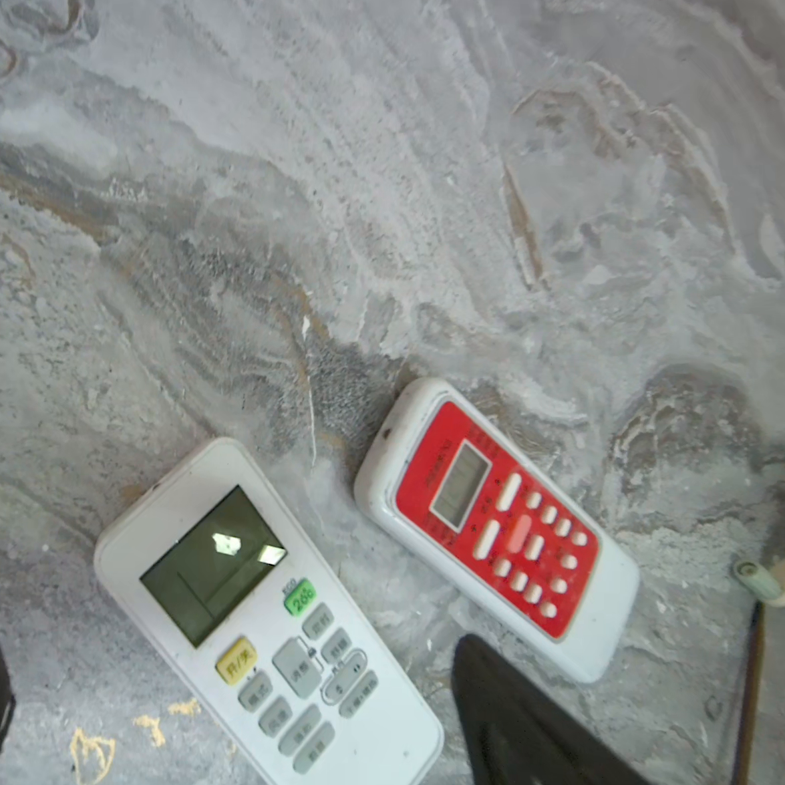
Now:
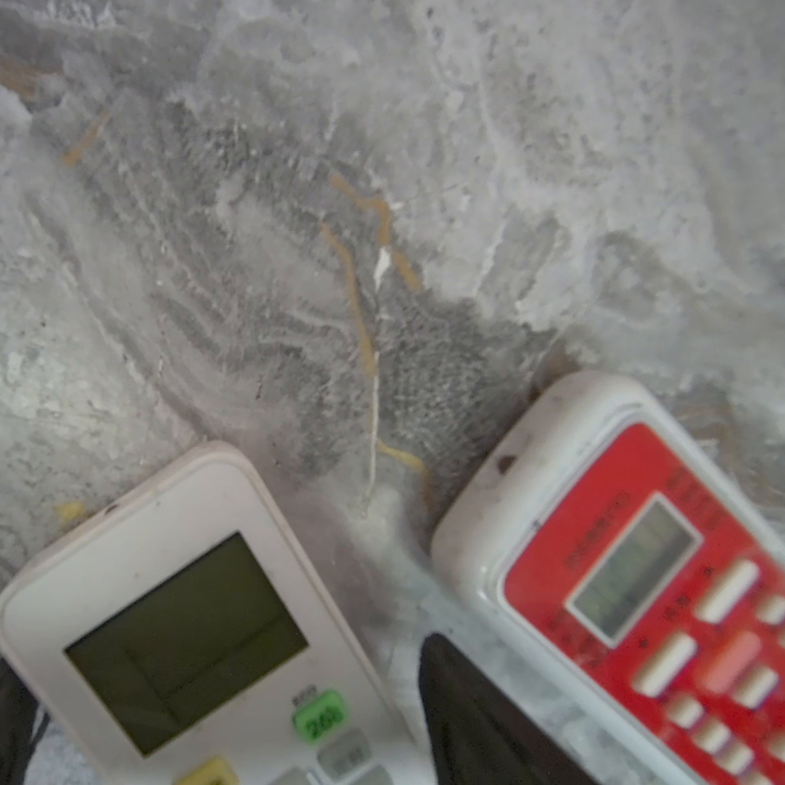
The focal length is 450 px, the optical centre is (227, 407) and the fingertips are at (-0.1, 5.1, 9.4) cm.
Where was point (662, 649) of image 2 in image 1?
[483, 530]
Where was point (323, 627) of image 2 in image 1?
[294, 539]
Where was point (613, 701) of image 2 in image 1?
[463, 565]
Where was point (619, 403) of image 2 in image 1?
[437, 391]
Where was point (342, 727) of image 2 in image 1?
[314, 602]
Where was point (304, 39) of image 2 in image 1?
[251, 206]
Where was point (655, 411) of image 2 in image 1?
[455, 395]
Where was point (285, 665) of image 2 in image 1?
[275, 568]
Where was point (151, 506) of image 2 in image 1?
[186, 475]
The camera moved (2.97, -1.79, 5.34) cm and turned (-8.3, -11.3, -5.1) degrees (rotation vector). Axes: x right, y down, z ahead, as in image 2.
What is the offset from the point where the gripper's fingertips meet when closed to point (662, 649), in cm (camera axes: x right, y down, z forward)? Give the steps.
Match in image 1: (483, 530)
Lens distortion: small
Corrected for the turn = (483, 530) rotated by (8.3, 11.3, 5.1) degrees = (594, 503)
Parallax in y = 503 - 649 = -146 px
Pixels from centre = 503 - 407 = 96 px
Depth = (focal length * move down - pixels from centre * move ahead) / parallax = (450 * (-1.79) - 96 * 5.34) / (-146) = (-805.5 - 512.64) / (-146) = -1318.14 / (-146) = 9.0 cm
Right of the camera ≈ 8.8 cm
Down from the camera ≈ 4.6 cm
Offset = (right, down, depth) - fingertips = (8.8, 4.6, 9.0) - (-0.1, 5.1, 9.4) = (8.9, -0.5, -0.4) cm
Is that point where the fingertips would close? no
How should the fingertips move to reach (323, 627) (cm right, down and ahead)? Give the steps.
Match in image 1: (294, 539)
Lens distortion: small
Corrected for the turn = (294, 539) rotated by (8.3, 11.3, 5.1) degrees = (375, 484)
Parallax in y = 484 - 627 = -143 px
Pixels from centre = 484 - 407 = 77 px
Depth = (focal length * move down - pixels from centre * move ahead) / parallax = (450 * (-1.79) - 77 * 5.34) / (-143) = (-805.5 - 411.18) / (-143) = -1216.68 / (-143) = 8.5 cm
Right of the camera ≈ 1.8 cm
Down from the camera ≈ 3.9 cm
Offset = (right, down, depth) - fingertips = (1.8, 3.9, 8.5) - (-0.1, 5.1, 9.4) = (1.9, -1.2, -0.9) cm
Is that point where the fingertips would close? maybe
